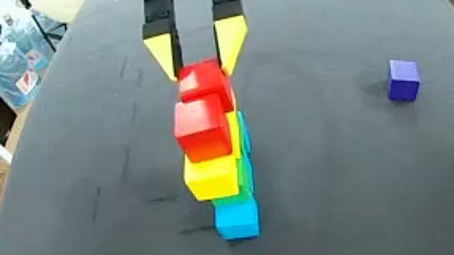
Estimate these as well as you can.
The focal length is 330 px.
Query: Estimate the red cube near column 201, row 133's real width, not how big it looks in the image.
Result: Somewhere near 1.3 inches.
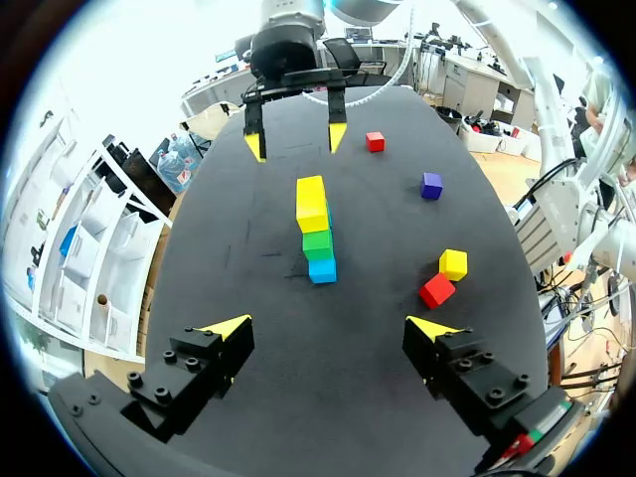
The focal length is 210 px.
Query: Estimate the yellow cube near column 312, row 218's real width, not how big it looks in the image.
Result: Somewhere near 1.3 inches.
